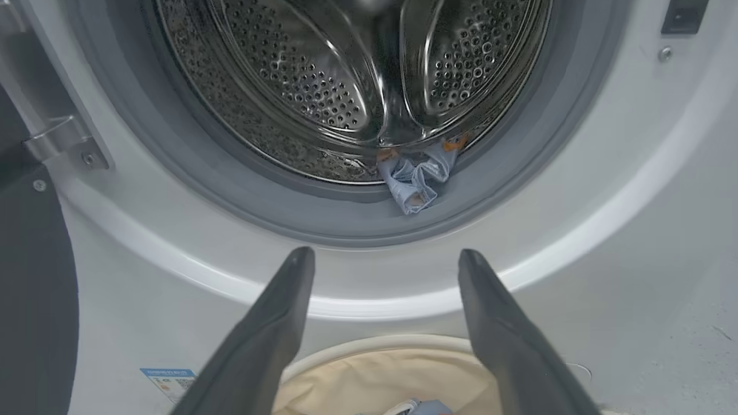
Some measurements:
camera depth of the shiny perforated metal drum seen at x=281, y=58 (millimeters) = 579
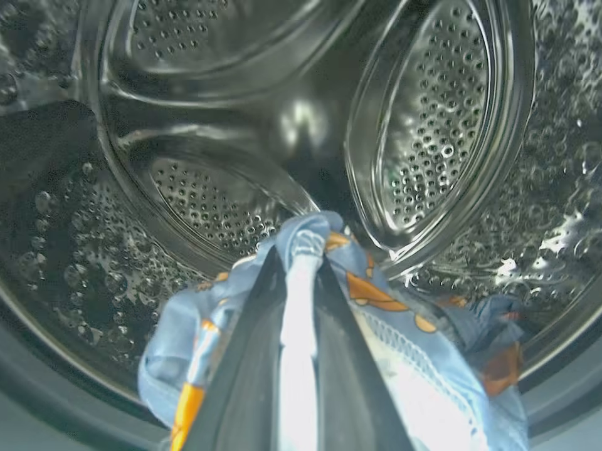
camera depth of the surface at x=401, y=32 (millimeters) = 312
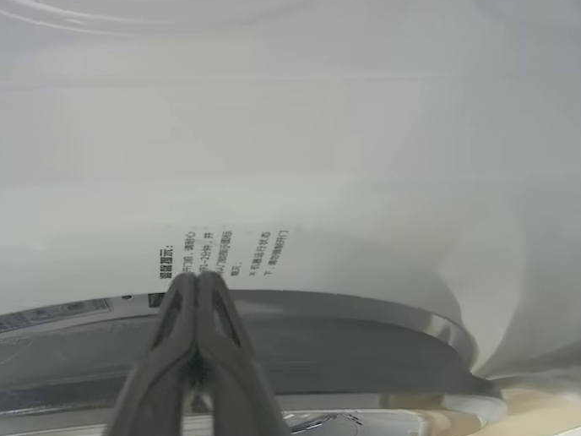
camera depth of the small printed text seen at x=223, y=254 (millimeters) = 161
